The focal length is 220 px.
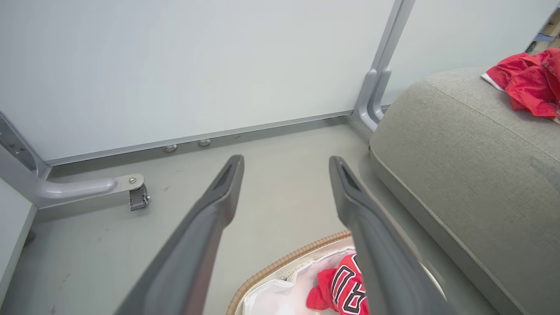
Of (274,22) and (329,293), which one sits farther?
(274,22)

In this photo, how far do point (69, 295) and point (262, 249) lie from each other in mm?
374

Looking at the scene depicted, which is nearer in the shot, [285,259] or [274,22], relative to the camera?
[285,259]

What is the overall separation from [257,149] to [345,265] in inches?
18.02

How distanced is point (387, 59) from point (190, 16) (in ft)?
1.998

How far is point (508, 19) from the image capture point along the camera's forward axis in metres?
0.804

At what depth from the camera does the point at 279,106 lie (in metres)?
0.659

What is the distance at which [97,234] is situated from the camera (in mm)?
453

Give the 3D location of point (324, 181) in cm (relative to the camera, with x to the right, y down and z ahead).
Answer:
(12.9, 9.5, 63.1)

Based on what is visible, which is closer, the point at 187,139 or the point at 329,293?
the point at 329,293

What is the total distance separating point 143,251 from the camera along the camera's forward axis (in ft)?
1.447

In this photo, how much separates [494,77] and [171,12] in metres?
0.641

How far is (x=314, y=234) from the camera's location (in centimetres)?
51.1

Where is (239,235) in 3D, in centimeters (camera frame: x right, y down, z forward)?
(-9.7, 19.9, 48.9)

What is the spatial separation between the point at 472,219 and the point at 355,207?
455mm

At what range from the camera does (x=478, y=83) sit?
1.349 feet

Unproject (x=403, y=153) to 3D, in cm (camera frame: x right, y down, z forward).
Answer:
(28.0, 0.8, 48.6)

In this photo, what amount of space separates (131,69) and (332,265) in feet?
1.824

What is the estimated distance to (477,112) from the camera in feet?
1.215

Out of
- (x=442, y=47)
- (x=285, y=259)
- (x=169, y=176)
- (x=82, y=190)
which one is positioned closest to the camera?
(x=285, y=259)

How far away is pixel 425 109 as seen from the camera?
1.431 ft

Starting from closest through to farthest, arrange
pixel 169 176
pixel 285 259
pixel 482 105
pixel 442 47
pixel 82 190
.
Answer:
1. pixel 285 259
2. pixel 482 105
3. pixel 82 190
4. pixel 169 176
5. pixel 442 47

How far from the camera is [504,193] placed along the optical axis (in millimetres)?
328
